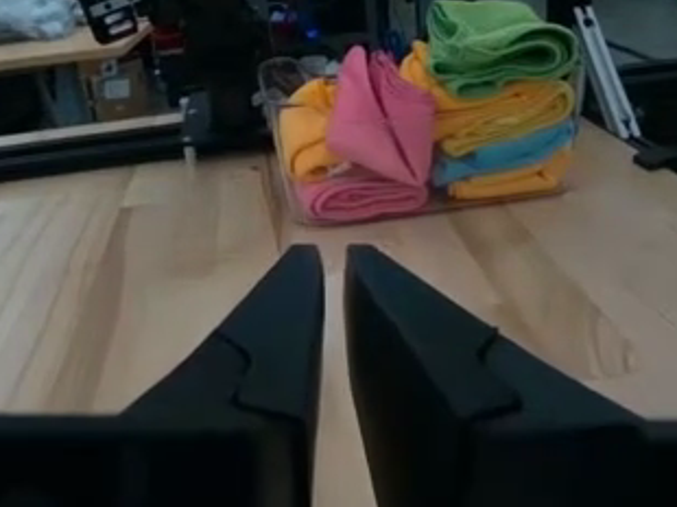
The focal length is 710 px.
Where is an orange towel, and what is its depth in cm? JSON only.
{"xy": [304, 119], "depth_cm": 59.9}
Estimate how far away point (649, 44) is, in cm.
365.3
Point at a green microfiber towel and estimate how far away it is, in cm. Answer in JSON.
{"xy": [494, 46], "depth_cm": 52.6}
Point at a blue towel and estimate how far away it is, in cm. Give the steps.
Location: (518, 154)
Edges: (433, 172), (573, 137)
Size in pixels = √((573 - 433)² + (172 - 137)²) = 144 px
Actual size ≈ 11.2 cm
Distance from the camera = focal length × actual size / size in pixels = 710 × 11.2 / 144 = 55.2 cm
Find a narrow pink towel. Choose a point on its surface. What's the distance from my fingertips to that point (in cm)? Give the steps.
Where the fingertips would meet: at (344, 285), depth ≈ 11.0 cm
Narrow pink towel: at (383, 112), depth ≈ 57.5 cm
Forward = object depth - fingertip depth = 57.5 - 11.0 = 46.5 cm
Right of the fingertips ≈ 7.5 cm
Down from the fingertips ≈ -5.9 cm
Distance = √(forward² + right² + down²) = √(46.5² + 7.5² + (-5.9)²) = 47.5 cm
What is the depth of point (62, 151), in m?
0.81
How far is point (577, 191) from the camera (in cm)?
57.5
